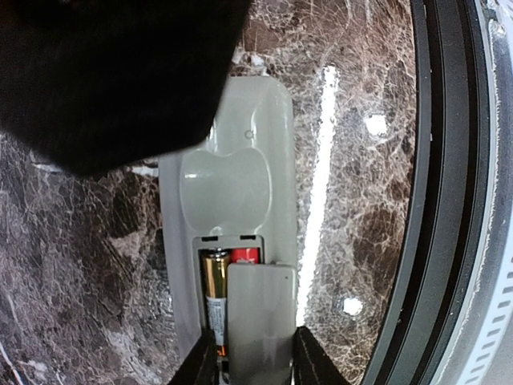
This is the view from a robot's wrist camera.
(1) What's the horizontal offset of the battery located at (214, 258) from the tool tip in this view? Tell me briefly.
Solution: Around 0.014 m to the left.
(2) gripper cam: up or down to line up with the battery located at (214, 258)? Tell me briefly.
Solution: Move the hand up.
(3) How much reach is still needed along the approach axis to get level with the battery located at (214, 258)? Tell me briefly.
Solution: Around 0.009 m forward.
